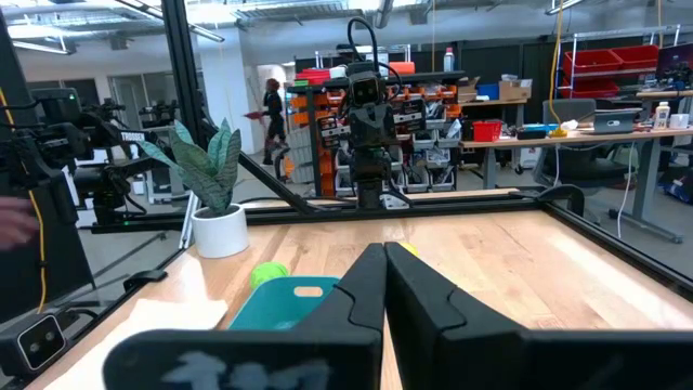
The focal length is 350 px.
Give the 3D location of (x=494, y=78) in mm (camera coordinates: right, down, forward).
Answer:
(1712, -1395, 4113)

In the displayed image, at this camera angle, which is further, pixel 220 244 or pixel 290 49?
pixel 290 49

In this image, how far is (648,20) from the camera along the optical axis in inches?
163.46

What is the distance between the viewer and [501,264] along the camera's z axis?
1.743 ft

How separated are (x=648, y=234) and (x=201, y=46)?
5460 mm

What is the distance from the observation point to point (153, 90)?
4.730 metres

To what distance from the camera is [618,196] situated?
131.30 inches

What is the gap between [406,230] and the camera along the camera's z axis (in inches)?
27.51

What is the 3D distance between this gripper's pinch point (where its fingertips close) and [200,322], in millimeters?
388

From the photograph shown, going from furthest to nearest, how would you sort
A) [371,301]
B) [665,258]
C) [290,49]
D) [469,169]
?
[290,49] > [469,169] > [665,258] > [371,301]

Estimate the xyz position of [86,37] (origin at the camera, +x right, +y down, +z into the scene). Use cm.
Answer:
(-345.2, -210.1, 457.5)

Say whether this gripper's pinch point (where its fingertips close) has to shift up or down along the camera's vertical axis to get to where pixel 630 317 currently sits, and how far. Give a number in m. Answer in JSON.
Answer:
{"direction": "down", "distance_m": 0.117}

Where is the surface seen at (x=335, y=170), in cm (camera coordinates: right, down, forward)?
(-10.4, -20.5, 271.4)

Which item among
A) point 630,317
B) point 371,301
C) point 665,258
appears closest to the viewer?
point 371,301

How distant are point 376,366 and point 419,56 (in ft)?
15.053

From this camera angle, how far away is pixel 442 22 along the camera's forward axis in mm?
4499

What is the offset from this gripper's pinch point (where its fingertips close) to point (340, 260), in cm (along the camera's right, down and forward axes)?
(-2.4, 8.8, 48.2)

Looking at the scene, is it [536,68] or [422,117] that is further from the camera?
[536,68]

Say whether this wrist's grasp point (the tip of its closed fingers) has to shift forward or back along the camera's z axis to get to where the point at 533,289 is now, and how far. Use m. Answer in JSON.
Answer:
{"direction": "forward", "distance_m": 0.351}

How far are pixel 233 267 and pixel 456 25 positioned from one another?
4.793 meters

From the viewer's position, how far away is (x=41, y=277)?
2124 mm

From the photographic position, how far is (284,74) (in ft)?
16.463

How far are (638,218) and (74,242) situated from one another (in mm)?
4213

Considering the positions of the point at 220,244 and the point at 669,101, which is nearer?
the point at 220,244

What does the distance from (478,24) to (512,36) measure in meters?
0.458

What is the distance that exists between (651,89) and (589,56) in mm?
727

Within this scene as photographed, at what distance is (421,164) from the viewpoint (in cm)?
244.7
